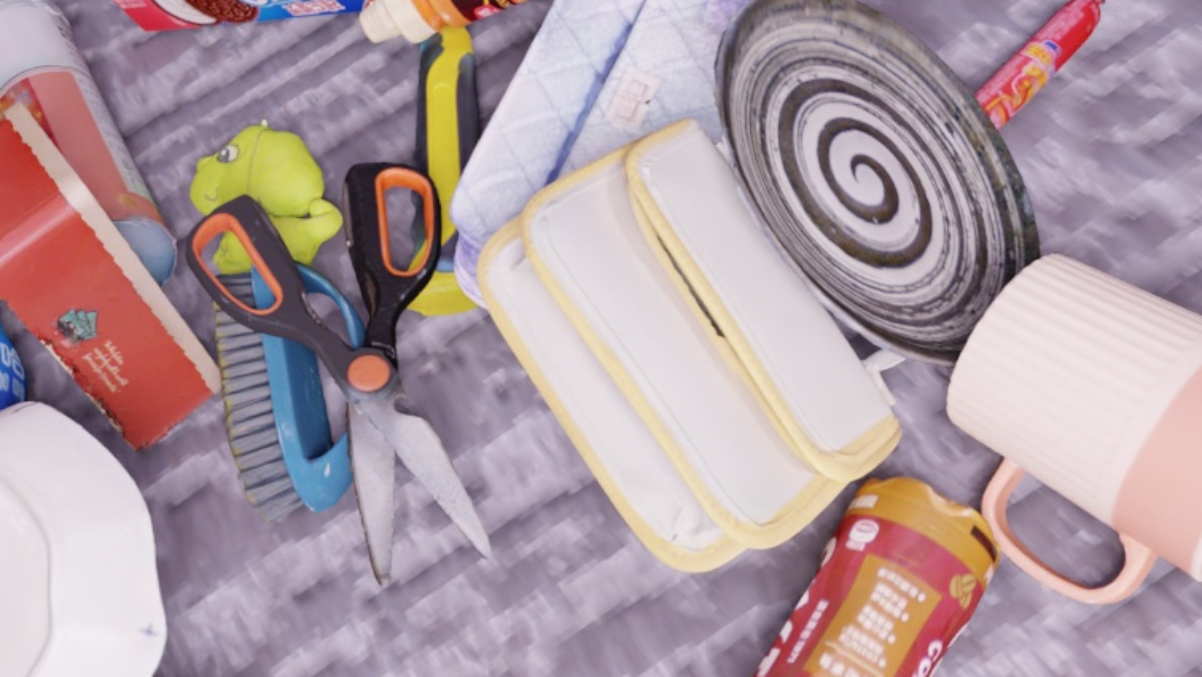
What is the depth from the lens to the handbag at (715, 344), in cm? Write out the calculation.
Opposite edges: (558, 178), (804, 528)
Actual size across the line of sight ≈ 17.3 cm
Size in pixels = sqrt((804 - 558)^2 + (528 - 178)^2) = 428 px
Focal length ≈ 1460 px
Distance from the camera = focal length * actual size / size in pixels = 1460 * 17.3 / 428 = 59.0 cm
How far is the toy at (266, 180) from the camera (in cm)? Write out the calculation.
Opposite edges: (252, 125), (307, 266)
Actual size across the line of sight ≈ 8.1 cm
Size in pixels = sqrt((307 - 252)^2 + (266 - 125)^2) = 151 px
Distance from the camera = focal length * actual size / size in pixels = 1460 * 8.1 / 151 = 78.3 cm
